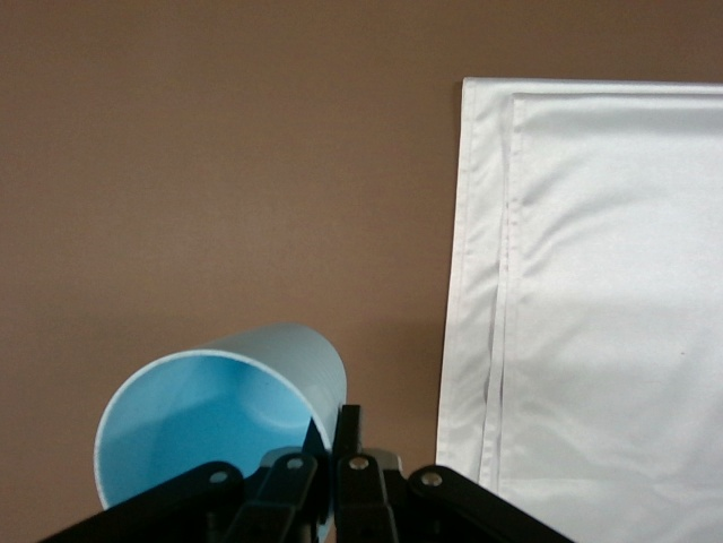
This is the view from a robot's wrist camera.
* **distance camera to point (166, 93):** 0.425 m
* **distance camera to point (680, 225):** 0.398 m
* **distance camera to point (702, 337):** 0.398 m
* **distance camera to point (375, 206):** 0.415 m
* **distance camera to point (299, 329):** 0.199 m
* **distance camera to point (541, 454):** 0.407 m
